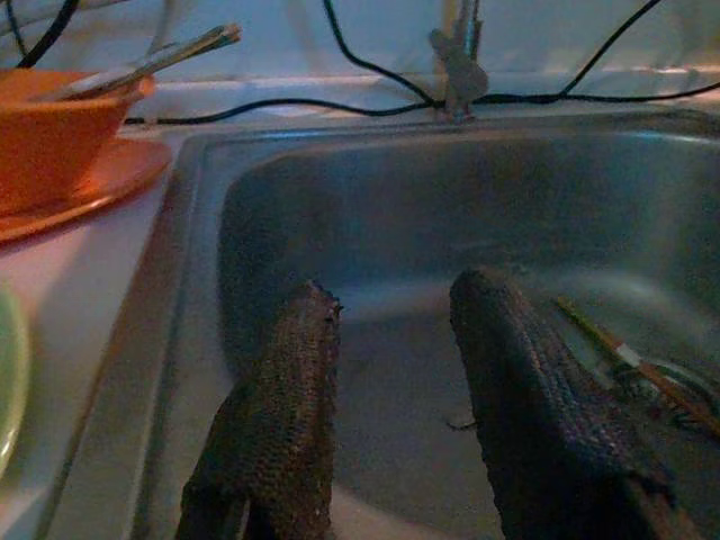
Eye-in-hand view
Input: What's the distance to the thin stick-like utensil at (631, 357) from the camera position in mm? Digits only.
Output: 433
Input: What's the distance to pixel (104, 466) from the camera position in mm? Digits only.
Output: 126
Input: What's the distance to pixel (675, 295) from the camera position in mm? Digits only.
Output: 459
Input: What's the distance to pixel (627, 227) from the camera position in mm? Digits only.
Output: 478
Input: What's the distance to pixel (95, 311) from the camera position in mm? Digits only.
Output: 190
Input: What's the distance to pixel (622, 336) from the camera position in mm? Digits only.
Output: 459
Input: Relative to the camera, is pixel (241, 178) nearer than pixel (660, 306)? Write 1 for yes and 0 for no.
Output: 1
